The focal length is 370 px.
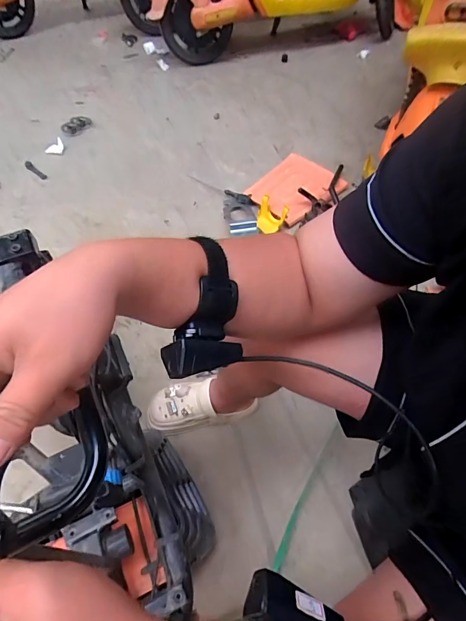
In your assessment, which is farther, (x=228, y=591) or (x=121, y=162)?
(x=121, y=162)

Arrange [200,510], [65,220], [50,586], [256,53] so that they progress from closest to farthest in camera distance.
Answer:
1. [50,586]
2. [200,510]
3. [65,220]
4. [256,53]

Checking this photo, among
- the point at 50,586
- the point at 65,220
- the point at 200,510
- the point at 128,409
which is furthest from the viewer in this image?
the point at 65,220

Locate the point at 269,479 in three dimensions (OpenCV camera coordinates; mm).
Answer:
(82, 379, 834)

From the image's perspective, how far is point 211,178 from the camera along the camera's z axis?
1441 millimetres

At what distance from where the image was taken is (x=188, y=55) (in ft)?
6.529

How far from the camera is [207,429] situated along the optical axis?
0.901m

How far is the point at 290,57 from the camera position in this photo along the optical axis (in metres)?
2.110

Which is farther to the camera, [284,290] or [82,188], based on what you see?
[82,188]

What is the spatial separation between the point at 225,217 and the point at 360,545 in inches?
40.80

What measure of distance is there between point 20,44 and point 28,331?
2514mm

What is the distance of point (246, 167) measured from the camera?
1504 mm

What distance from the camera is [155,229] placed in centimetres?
127.1

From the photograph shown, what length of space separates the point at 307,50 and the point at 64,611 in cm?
264.3

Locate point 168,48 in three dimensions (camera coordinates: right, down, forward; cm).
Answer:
(-34.7, -139.8, 198.2)

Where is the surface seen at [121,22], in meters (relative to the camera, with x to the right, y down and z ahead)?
(-0.633, -1.633, 2.101)

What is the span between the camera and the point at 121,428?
0.489 metres

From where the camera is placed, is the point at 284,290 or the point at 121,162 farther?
the point at 121,162

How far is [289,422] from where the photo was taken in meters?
0.886

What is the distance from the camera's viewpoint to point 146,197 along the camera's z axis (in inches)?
51.58

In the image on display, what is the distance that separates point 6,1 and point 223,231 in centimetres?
170.4

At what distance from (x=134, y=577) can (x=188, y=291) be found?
0.500m

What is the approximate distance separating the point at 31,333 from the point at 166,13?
2.380 metres
